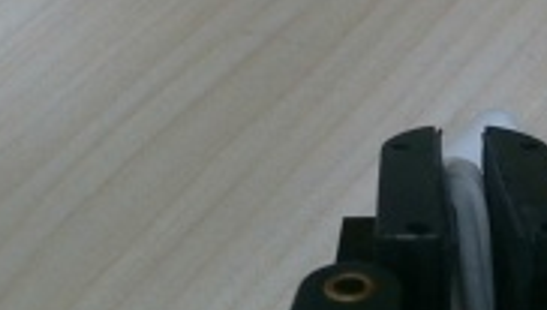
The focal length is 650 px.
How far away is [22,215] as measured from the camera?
0.197 m

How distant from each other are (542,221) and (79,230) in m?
0.143

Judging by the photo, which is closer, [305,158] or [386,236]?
[386,236]

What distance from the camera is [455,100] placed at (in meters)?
0.178

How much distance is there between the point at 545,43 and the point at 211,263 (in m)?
0.111

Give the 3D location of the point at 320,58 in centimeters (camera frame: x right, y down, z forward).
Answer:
(1.4, -2.8, 19.3)

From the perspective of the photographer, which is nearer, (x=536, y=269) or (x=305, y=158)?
(x=536, y=269)

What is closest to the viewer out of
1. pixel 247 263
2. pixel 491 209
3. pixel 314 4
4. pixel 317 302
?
pixel 317 302

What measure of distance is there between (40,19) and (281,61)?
8.0cm

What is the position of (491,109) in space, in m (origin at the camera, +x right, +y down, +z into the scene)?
(0.061, -0.013, 0.174)

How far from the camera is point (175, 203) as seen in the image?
0.614 ft

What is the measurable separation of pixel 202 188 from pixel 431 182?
10.6 centimetres

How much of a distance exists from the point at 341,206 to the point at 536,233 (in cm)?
10.3

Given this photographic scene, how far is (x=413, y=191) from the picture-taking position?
3.46 inches

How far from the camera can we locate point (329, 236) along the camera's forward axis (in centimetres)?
17.3

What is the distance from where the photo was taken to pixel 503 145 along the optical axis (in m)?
0.101

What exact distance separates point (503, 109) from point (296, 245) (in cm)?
6.8

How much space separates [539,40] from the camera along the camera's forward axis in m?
0.178

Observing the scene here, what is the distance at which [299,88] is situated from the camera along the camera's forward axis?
191 millimetres

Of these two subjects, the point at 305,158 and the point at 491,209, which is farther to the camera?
the point at 305,158

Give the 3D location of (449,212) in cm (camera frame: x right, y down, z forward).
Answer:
(2.5, 0.8, 8.9)

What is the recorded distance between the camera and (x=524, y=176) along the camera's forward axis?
0.087 m

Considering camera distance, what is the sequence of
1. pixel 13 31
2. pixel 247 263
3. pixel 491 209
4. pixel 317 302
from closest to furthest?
pixel 317 302, pixel 491 209, pixel 247 263, pixel 13 31
